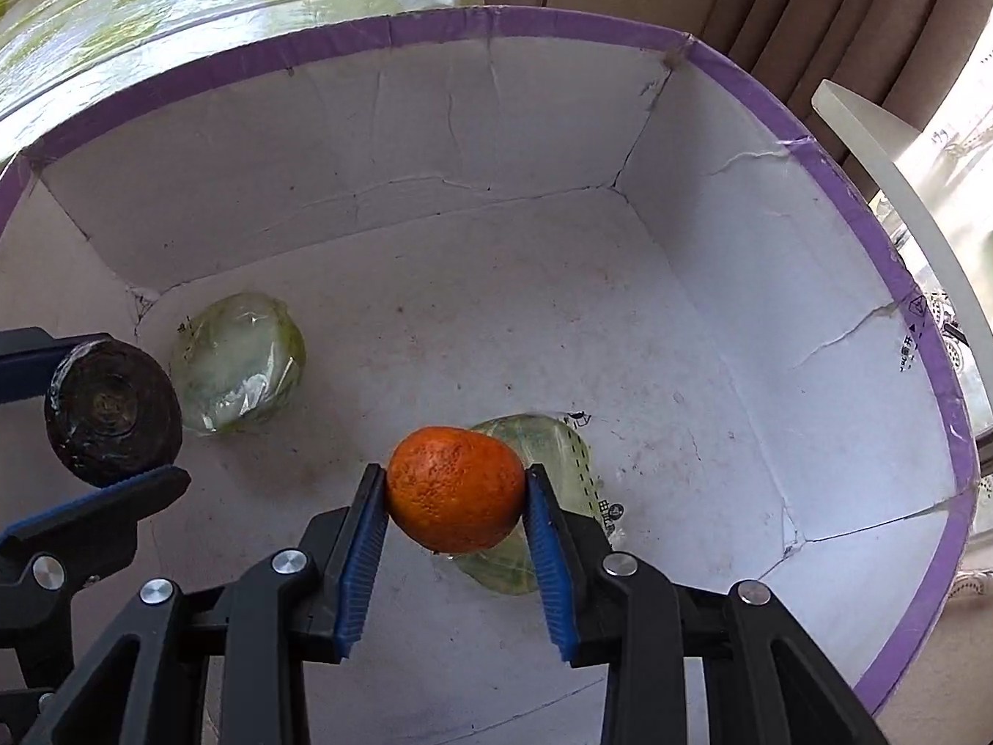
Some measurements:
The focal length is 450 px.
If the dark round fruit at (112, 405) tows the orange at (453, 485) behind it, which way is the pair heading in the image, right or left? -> left
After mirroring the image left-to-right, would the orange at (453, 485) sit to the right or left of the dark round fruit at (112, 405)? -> left
